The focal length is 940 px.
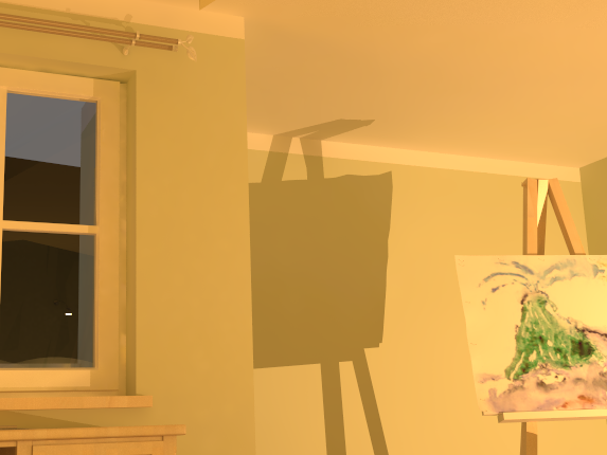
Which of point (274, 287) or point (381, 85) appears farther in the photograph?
point (274, 287)

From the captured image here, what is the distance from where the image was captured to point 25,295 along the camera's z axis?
347cm

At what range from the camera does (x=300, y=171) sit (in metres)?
5.50

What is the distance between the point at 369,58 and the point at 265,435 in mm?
2083

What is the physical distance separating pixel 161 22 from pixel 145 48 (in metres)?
0.14

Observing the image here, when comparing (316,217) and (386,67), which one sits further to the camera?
(316,217)

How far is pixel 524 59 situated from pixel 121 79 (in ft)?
6.41

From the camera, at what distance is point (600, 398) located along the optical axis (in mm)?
4005

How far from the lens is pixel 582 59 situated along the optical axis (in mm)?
4537

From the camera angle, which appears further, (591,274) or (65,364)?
(591,274)

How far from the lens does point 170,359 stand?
3.48 m

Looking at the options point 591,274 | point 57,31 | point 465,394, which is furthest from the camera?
point 465,394

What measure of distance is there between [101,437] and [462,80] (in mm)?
2852

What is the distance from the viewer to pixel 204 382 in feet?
11.6

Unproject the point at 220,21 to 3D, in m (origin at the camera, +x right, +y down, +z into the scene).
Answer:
(-0.34, -0.85, 3.88)

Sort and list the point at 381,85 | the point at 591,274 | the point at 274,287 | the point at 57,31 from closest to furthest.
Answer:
the point at 57,31, the point at 591,274, the point at 381,85, the point at 274,287

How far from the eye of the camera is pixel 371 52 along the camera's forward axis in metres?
4.35

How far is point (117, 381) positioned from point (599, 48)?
8.77 feet

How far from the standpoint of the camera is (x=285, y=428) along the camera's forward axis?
16.8 ft

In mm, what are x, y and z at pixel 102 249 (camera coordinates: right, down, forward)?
(-771, 83, 3595)

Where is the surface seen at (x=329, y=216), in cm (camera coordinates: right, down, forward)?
(16, -7, 552)

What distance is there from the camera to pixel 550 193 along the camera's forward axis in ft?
14.6

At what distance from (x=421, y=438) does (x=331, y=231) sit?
131cm
